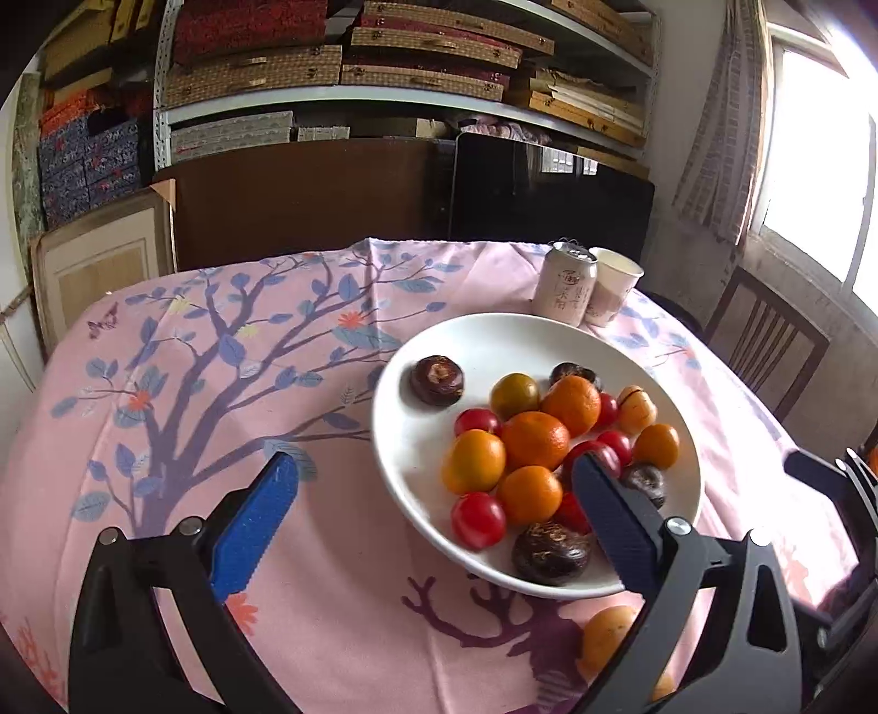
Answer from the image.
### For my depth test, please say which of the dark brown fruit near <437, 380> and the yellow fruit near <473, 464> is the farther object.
I think the dark brown fruit.

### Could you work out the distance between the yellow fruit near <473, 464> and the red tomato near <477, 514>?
About 0.029 m.

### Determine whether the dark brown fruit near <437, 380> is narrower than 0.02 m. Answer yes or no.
No

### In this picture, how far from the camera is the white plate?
Depth: 0.219 m.

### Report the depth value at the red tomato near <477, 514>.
About 0.159 m.

